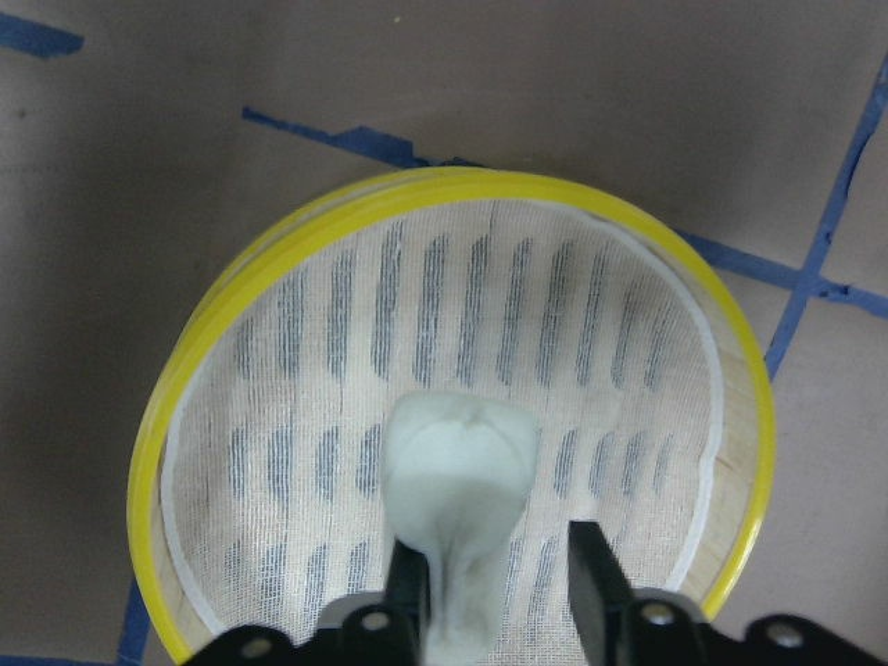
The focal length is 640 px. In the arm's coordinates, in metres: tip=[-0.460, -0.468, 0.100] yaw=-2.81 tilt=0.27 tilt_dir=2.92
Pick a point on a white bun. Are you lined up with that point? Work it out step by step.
White bun: pixel (461, 458)
Where the gripper would land: (491, 553)
Gap right in the image ≈ -0.004 m
Gap up in the image ≈ 0.020 m
Image right, in the arm's axes = (cos(yaw), sin(yaw)) = (cos(-2.81), sin(-2.81)) = (-0.946, -0.326)
Image up, in the arm's axes = (-sin(yaw), cos(yaw)) = (0.326, -0.946)
Move = gap right · image right + gap up · image up = -0.004 · (-0.946, -0.326) + 0.020 · (0.326, -0.946) = (0.010, -0.018) m
Target = tip + move = (-0.460, -0.468) + (0.010, -0.018) = (-0.450, -0.486) m
Distance to move = √(0.010² + (-0.018)²) = 0.021 m
Lined up (within 0.02 m)? 0.021 ≥ 0.02, so no
